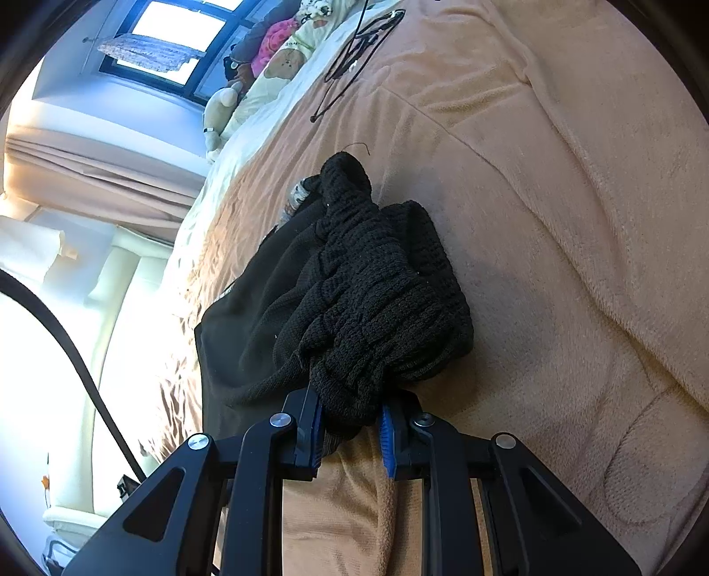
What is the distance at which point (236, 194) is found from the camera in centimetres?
80.4

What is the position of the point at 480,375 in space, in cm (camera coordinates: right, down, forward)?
(6.6, 3.5, 12.8)

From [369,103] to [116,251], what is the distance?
1817mm

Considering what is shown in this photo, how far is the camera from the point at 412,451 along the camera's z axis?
7.0 cm

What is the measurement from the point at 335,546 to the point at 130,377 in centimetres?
136.0

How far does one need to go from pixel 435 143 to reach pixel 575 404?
0.664ft

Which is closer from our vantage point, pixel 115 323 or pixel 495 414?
pixel 495 414

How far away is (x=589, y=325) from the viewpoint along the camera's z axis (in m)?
0.09

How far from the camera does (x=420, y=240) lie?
163 mm

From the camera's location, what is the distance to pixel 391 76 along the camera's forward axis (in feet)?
0.83

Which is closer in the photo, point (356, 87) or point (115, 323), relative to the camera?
point (356, 87)

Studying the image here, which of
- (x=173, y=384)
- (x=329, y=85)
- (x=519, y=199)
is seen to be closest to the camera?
(x=519, y=199)

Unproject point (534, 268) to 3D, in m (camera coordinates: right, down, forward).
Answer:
(0.091, -0.018, 0.117)

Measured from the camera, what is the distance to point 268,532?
4.1 centimetres

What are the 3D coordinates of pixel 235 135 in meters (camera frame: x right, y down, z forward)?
(-0.543, -0.825, 1.135)

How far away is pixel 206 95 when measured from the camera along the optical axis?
151.1 cm

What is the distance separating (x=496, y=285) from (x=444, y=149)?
0.12 metres

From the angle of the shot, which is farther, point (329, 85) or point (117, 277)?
point (117, 277)

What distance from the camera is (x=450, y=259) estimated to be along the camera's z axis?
0.16 m

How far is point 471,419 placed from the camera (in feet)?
0.40

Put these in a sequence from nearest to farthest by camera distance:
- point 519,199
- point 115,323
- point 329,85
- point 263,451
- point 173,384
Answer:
point 263,451, point 519,199, point 329,85, point 173,384, point 115,323

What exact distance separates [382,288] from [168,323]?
3.595ft

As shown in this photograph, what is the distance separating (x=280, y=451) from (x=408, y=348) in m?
0.05
